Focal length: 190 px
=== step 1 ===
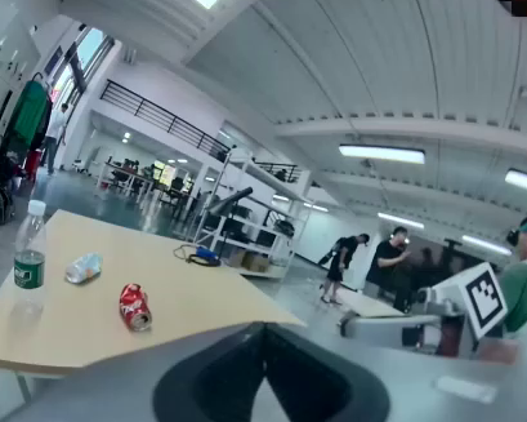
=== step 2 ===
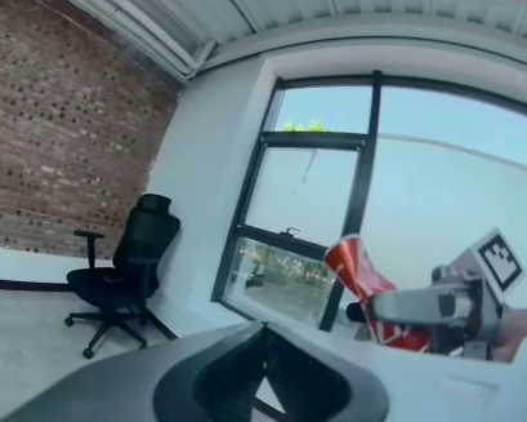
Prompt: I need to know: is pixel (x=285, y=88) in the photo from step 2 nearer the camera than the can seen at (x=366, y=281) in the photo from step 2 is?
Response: no

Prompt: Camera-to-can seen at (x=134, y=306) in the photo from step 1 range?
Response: 35.5 centimeters

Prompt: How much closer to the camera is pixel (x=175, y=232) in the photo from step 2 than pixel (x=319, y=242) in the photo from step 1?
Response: 379.2 centimeters

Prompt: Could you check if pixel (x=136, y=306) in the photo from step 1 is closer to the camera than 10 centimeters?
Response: no

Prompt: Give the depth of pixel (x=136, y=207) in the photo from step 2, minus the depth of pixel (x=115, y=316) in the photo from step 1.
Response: 108.2 centimeters

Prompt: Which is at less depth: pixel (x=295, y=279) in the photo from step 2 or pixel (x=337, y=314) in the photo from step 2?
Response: pixel (x=337, y=314) in the photo from step 2

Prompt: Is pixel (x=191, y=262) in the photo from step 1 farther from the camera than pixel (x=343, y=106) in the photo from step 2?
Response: no

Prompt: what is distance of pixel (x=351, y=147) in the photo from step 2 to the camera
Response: 127.7 centimeters

